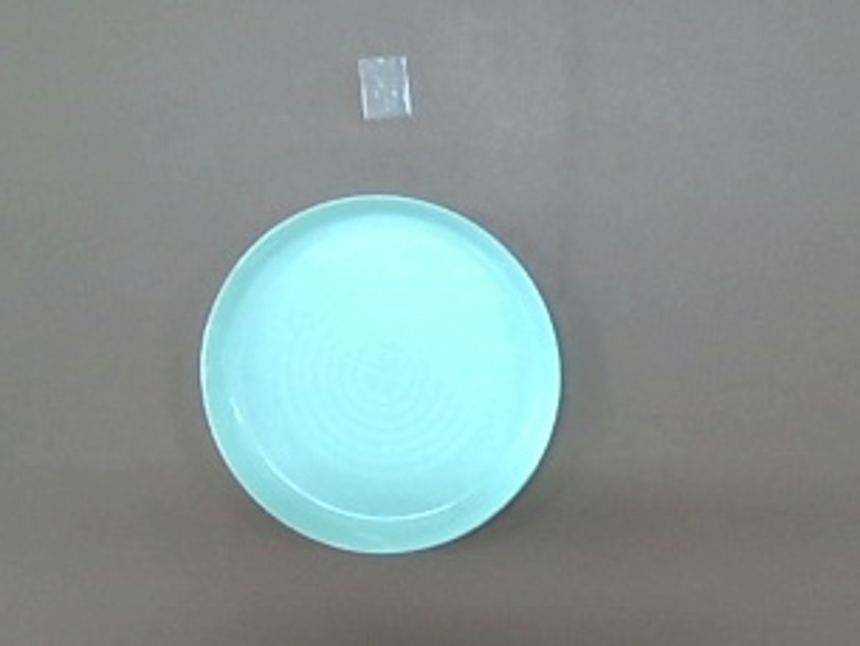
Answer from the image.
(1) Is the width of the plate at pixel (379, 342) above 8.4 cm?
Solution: Yep
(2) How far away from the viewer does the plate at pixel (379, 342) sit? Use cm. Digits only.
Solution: 57.2
